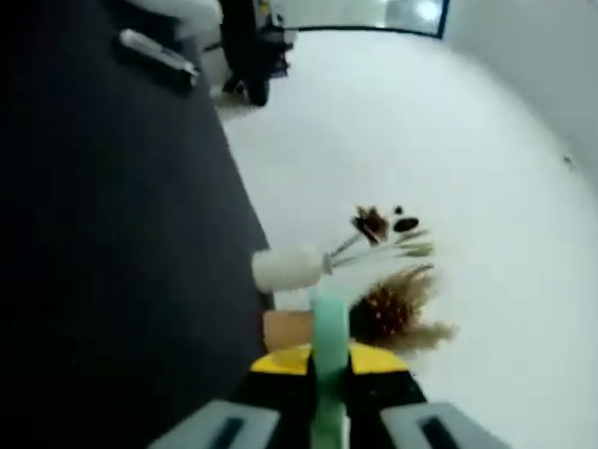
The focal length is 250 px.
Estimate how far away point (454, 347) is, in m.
0.502
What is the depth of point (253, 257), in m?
0.428
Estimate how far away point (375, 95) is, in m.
1.013
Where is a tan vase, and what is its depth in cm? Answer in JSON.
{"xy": [287, 330], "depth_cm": 39.2}
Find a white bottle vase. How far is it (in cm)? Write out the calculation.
Pixel: (296, 268)
Edge pixels: (288, 249), (293, 288)
Size in pixels = sqrt((293 - 288)^2 + (288 - 249)^2) = 39 px
Real size: about 7.0 cm
Depth = focal length * real size / size in pixels = 250 * 7.0 / 39 = 44.9 cm
